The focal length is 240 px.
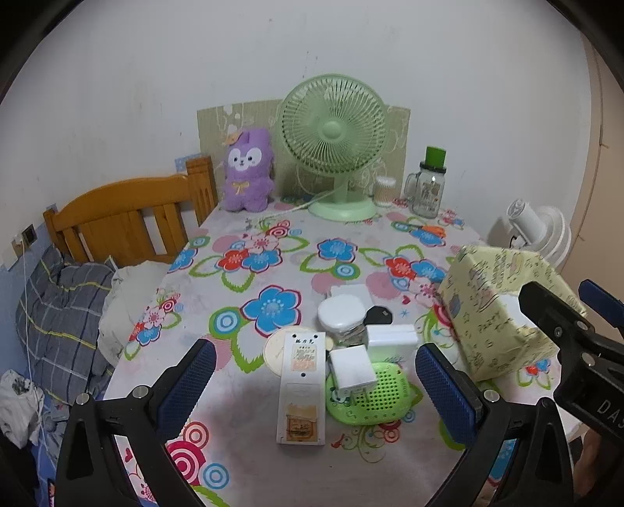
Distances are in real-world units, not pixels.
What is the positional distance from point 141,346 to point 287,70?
2.227ft

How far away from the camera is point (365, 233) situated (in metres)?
0.50

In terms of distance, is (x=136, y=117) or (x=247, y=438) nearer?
(x=247, y=438)

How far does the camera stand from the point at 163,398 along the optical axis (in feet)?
0.20

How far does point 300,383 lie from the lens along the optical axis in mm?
213

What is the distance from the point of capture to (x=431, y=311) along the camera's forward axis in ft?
1.05

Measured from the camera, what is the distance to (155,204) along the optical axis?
61.7 cm

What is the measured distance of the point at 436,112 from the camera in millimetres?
517

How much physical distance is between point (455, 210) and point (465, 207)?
4.8cm

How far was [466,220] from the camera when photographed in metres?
0.74

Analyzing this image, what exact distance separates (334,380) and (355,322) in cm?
6.7

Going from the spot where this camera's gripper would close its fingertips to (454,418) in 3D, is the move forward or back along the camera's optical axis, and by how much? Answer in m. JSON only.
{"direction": "back", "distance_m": 0.066}

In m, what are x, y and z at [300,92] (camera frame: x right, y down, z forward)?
(-0.027, -0.334, 0.352)

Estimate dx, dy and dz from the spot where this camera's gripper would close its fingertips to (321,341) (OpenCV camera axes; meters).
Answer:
(0.008, 0.037, 0.114)

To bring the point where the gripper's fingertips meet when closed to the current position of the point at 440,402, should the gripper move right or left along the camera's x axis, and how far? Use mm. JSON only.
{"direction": "right", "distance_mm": 52}

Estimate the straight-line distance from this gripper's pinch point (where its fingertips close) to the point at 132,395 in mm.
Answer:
97

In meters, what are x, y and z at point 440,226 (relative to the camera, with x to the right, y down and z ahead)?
(0.318, -0.116, 0.538)

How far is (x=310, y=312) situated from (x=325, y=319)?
0.07m

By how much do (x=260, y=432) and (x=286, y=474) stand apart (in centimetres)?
5.0

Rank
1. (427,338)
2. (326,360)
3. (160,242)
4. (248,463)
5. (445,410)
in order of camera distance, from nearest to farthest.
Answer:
(445,410) → (248,463) → (326,360) → (427,338) → (160,242)

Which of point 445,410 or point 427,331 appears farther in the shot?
point 427,331

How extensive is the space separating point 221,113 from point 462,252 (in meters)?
0.65

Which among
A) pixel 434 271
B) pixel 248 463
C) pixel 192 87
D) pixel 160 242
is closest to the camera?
pixel 248 463

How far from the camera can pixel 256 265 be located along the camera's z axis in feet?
1.34

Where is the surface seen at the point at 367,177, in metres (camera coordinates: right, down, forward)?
(0.156, -0.280, 0.653)

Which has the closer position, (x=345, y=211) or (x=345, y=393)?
(x=345, y=393)

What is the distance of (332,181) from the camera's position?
661 mm
